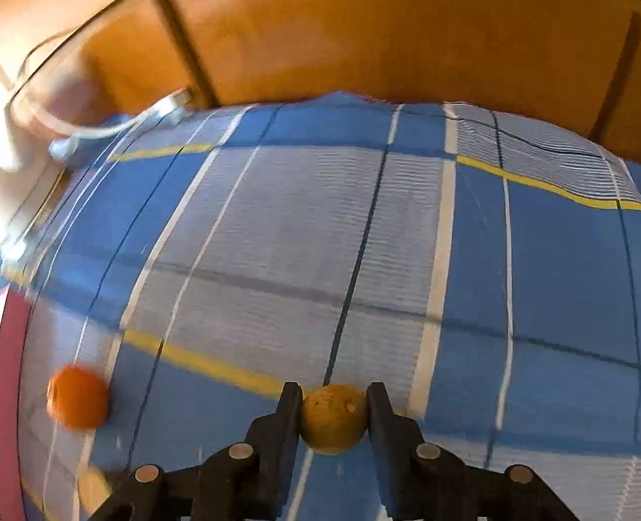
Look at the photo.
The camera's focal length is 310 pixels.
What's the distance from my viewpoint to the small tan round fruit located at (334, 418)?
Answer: about 96mm
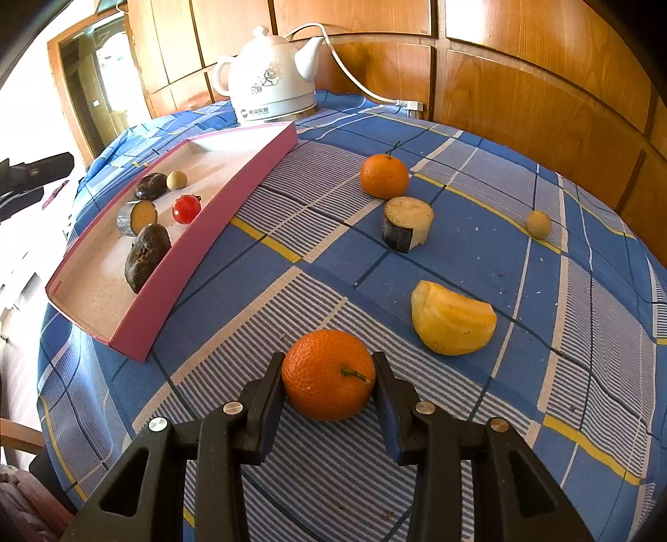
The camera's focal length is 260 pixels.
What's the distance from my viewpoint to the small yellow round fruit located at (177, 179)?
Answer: about 232mm
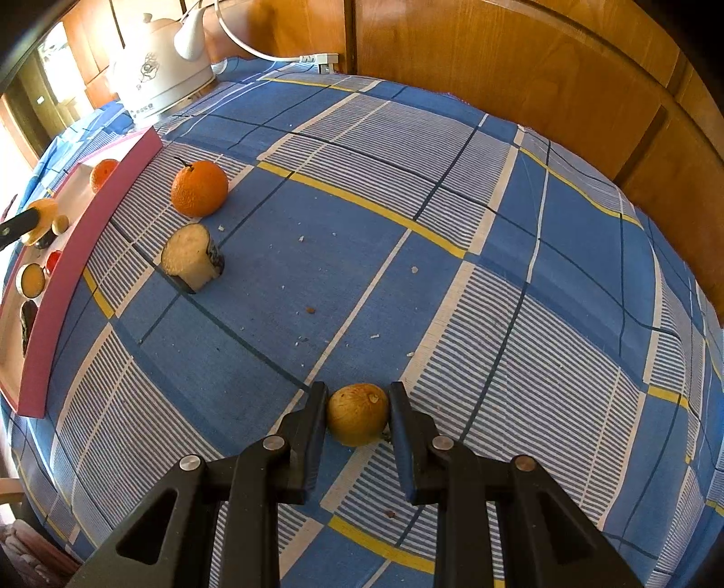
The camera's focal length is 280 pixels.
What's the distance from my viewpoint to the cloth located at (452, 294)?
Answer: about 142mm
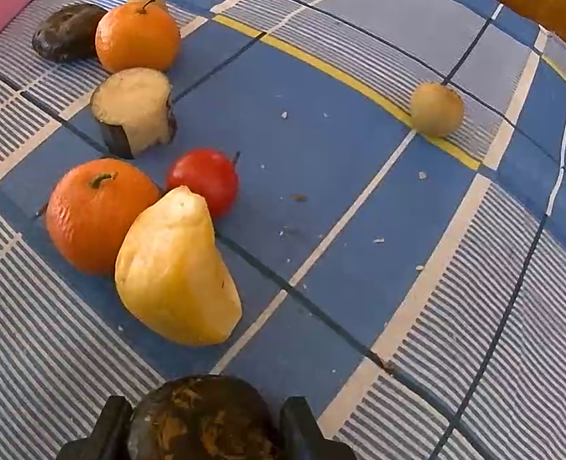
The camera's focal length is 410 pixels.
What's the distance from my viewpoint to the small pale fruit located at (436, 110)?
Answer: about 176mm
